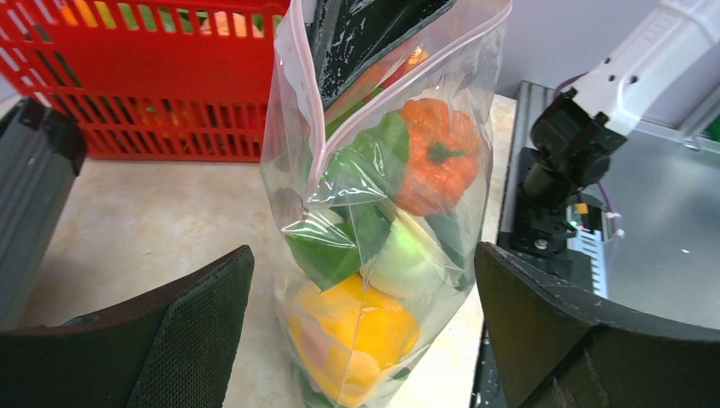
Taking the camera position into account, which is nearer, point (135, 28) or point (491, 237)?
point (135, 28)

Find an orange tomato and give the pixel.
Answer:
(437, 161)

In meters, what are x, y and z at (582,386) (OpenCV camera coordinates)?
(0.043, 0.037, 0.073)

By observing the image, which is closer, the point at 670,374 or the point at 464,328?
the point at 670,374

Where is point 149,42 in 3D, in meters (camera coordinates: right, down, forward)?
(-0.199, -0.149, 0.333)

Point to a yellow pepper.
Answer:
[356, 332]

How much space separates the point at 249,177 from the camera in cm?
47.9

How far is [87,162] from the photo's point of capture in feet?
1.52

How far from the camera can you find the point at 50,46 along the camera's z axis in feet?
1.08

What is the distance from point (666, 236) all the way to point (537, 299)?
537mm

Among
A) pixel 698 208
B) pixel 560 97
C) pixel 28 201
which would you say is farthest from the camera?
pixel 698 208

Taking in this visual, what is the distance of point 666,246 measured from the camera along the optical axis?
478 mm

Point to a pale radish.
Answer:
[407,259]

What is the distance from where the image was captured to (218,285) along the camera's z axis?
0.11 meters

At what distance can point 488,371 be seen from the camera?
35.5 cm

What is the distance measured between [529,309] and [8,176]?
29.7 cm

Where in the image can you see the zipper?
(313, 104)

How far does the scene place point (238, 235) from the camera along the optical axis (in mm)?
421

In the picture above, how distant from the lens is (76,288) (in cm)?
36.1

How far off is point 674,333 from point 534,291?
35mm

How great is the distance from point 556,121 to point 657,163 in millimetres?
327
